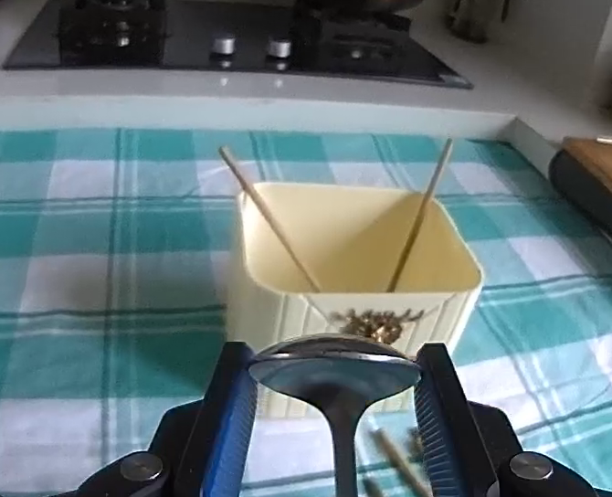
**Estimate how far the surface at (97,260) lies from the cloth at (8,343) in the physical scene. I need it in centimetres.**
around 12.7 cm

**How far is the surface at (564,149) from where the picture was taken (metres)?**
around 0.753 m

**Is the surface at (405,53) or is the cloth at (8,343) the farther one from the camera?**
the surface at (405,53)

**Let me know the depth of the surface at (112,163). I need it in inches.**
around 25.3 in

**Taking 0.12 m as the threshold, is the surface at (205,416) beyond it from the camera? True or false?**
false

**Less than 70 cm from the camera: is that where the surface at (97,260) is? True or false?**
true

